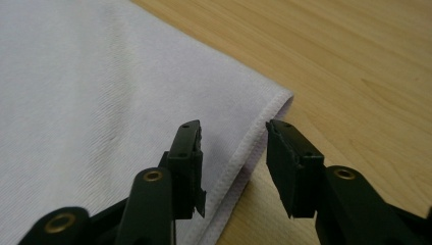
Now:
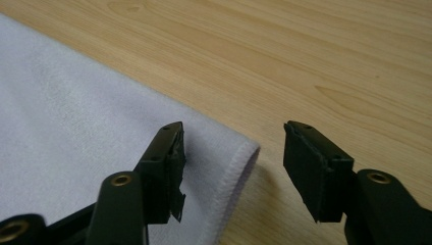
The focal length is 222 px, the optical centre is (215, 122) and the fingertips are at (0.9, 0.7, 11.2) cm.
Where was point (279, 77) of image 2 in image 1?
[331, 66]
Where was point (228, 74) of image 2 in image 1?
[286, 57]
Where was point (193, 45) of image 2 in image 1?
[254, 27]
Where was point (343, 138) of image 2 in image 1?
[384, 126]
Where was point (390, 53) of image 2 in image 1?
[429, 60]
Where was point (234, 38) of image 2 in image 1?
[291, 26]
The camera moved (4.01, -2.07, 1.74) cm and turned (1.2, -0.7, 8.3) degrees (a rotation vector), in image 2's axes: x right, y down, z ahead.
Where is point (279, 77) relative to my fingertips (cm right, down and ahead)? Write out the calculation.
In image 1: (331, 66)
Lens distortion: small
Corrected for the turn = (331, 66) rotated by (-1.2, 0.7, -8.3) degrees = (325, 54)
Parallax in x = 325 - 279 = 46 px
Pixels from centre = 325 - 215 = 110 px
Depth = (focal length * move right - pixels from centre * move ahead) / parallax = (222 * 4.01 - 110 * 1.74) / 46 = (890.22 - 191.4) / 46 = 698.82 / 46 = 15.2 cm
Right of the camera = (x - centre x) * depth / focal length = (279 - 215) * 15.2 / 222 = 4.4 cm
Down from the camera = (y - centre y) * depth / focal length = (77 - 122) * 15.2 / 222 = -3.1 cm
Offset = (right, down, depth) - fingertips = (4.4, -3.1, 15.2) - (0.9, 0.7, 11.2) = (3.5, -3.8, 4.0) cm
Between the fingers? no
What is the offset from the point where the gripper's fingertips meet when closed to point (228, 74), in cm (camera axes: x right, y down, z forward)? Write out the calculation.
In image 1: (286, 57)
Lens distortion: small
Corrected for the turn = (286, 57) rotated by (-1.2, 0.7, -8.3) degrees = (279, 52)
Parallax in x = 279 - 228 = 51 px
Pixels from centre = 279 - 215 = 64 px
Depth = (focal length * move right - pixels from centre * move ahead) / parallax = (222 * 4.01 - 64 * 1.74) / 51 = (890.22 - 111.36) / 51 = 778.86 / 51 = 15.3 cm
Right of the camera = (x - centre x) * depth / focal length = (228 - 215) * 15.3 / 222 = 0.9 cm
Down from the camera = (y - centre y) * depth / focal length = (74 - 122) * 15.3 / 222 = -3.3 cm
Offset = (right, down, depth) - fingertips = (0.9, -3.3, 15.3) - (0.9, 0.7, 11.2) = (0.0, -4.0, 4.1) cm
Between the fingers? no
